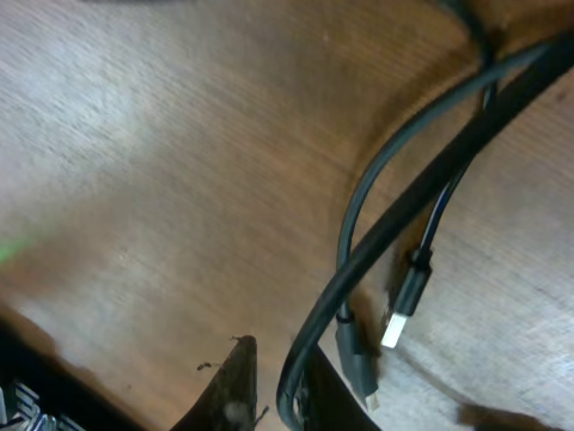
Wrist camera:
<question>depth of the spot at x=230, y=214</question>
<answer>Around 14.9 centimetres.</answer>
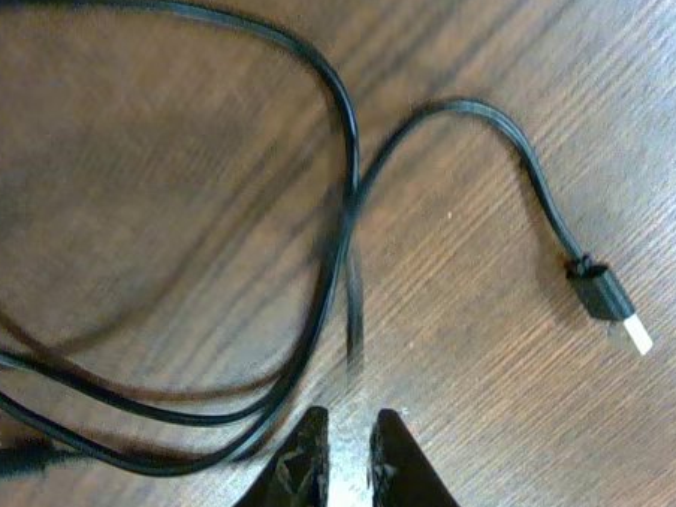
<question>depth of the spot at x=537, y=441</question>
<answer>Around 16.9 centimetres.</answer>
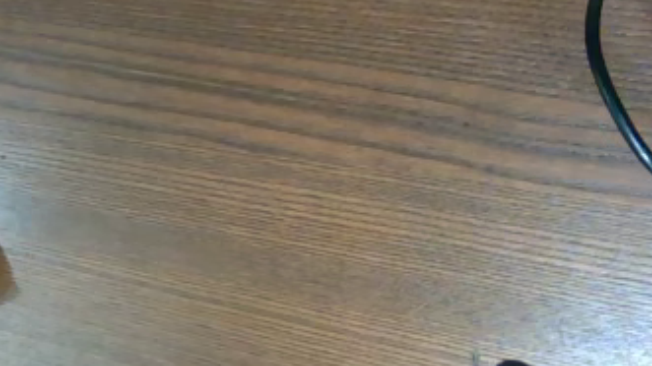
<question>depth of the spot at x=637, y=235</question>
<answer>Around 22.7 centimetres.</answer>
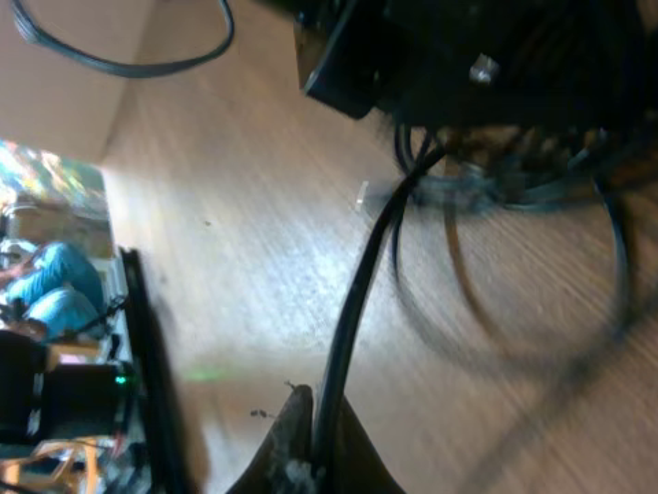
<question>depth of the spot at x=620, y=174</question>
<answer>Around 15.0 centimetres.</answer>
